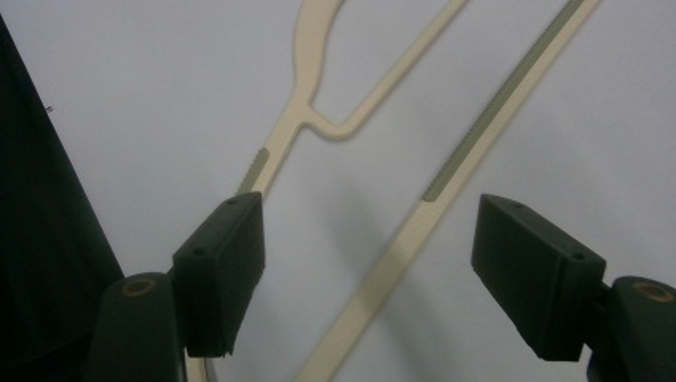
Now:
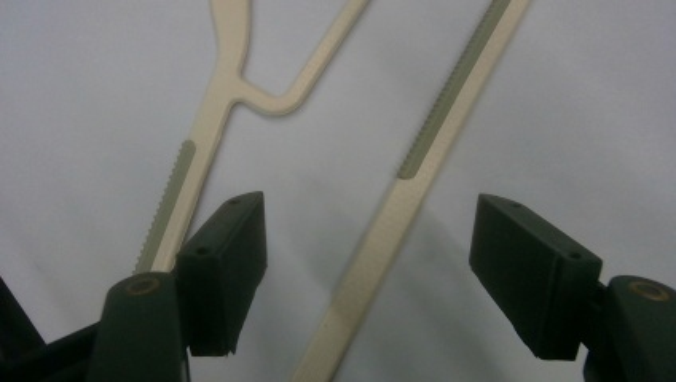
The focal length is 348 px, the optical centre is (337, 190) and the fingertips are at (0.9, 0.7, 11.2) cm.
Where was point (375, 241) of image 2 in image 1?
[396, 248]
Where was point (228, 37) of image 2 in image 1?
[304, 74]
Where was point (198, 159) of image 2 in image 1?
[270, 164]
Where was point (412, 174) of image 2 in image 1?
[434, 198]
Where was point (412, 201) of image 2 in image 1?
[431, 219]
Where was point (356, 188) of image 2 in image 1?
[388, 204]
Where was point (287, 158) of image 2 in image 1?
[337, 174]
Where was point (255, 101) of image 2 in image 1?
[319, 125]
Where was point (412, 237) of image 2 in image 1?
[427, 248]
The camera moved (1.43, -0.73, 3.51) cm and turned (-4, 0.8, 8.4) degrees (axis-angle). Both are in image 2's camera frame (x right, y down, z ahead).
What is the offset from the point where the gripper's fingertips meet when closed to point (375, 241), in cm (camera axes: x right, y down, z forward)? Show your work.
In image 1: (396, 248)
Lens distortion: small
With the camera's turn undone = (396, 248) rotated by (4, -0.8, -8.4) degrees = (397, 215)
Shift in y = 215 - 241 = -26 px
Pixels from centre = 215 - 190 = 25 px
Depth = (focal length * move down - pixels from centre * move ahead) / shift = (348 * (-0.73) - 25 * 3.51) / (-26) = (-254.04 - 87.75) / (-26) = -341.79 / (-26) = 13.1 cm
Right of the camera = (x - centre x) * depth / focal length = (375 - 337) * 13.1 / 348 = 1.4 cm
Down from the camera = (y - centre y) * depth / focal length = (241 - 190) * 13.1 / 348 = 1.9 cm
From the fingertips = (right, down, depth) - fingertips = (1.4, 1.9, 13.1) - (0.9, 0.7, 11.2) = (0.5, 1.2, 1.9) cm
Between the fingers? maybe
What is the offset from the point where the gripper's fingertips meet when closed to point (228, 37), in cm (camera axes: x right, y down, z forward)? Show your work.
In image 1: (304, 74)
Lens distortion: small
With the camera's turn undone = (304, 74) rotated by (4, -0.8, -8.4) degrees = (279, 53)
Shift in x = 279 - 228 = 51 px
Pixels from centre = 279 - 337 = -58 px
Depth = (focal length * move right - pixels from centre * move ahead) / shift = (348 * 1.43 - (-58) * 3.51) / 51 = (497.64 - (-203.58)) / 51 = 701.22 / 51 = 13.7 cm
Right of the camera = (x - centre x) * depth / focal length = (228 - 337) * 13.7 / 348 = -4.3 cm
Down from the camera = (y - centre y) * depth / focal length = (37 - 190) * 13.7 / 348 = -6.0 cm
From the fingertips = (right, down, depth) - fingertips = (-4.3, -6.0, 13.7) - (0.9, 0.7, 11.2) = (-5.2, -6.7, 2.5) cm
Between the fingers? no
